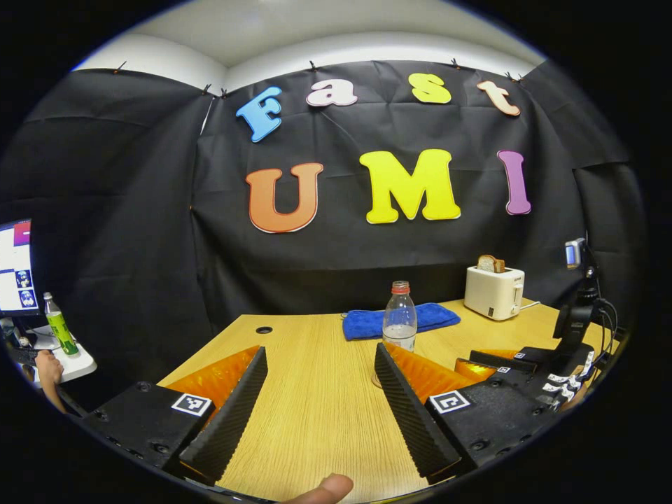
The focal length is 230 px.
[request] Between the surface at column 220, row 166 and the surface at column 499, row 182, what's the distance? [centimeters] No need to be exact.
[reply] 109 cm
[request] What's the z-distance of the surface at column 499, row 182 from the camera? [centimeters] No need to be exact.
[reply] 63 cm
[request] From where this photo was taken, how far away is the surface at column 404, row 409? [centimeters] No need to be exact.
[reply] 8 cm
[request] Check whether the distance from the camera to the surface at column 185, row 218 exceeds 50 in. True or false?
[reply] false
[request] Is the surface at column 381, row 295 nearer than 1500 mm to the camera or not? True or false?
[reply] true
